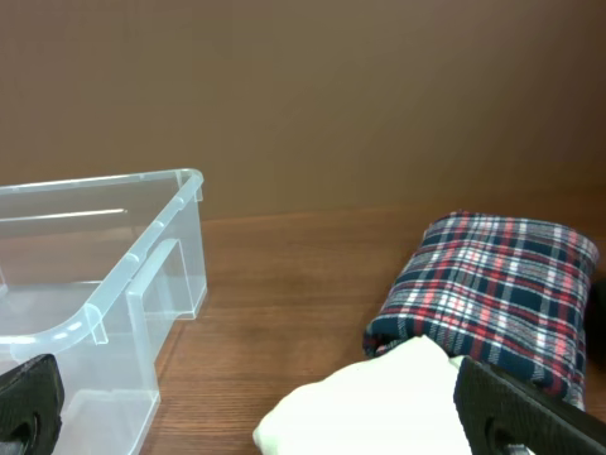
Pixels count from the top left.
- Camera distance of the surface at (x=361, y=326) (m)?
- The depth is 0.388 m.
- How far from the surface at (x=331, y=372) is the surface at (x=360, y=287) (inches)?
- About 4.8 in, straight-line.
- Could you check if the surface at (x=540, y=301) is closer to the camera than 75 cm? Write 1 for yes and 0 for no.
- 1
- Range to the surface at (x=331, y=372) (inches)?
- 13.4 in.
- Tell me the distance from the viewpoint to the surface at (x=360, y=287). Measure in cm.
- About 44.4 cm.
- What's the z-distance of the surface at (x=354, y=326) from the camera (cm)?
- Its depth is about 38.9 cm.
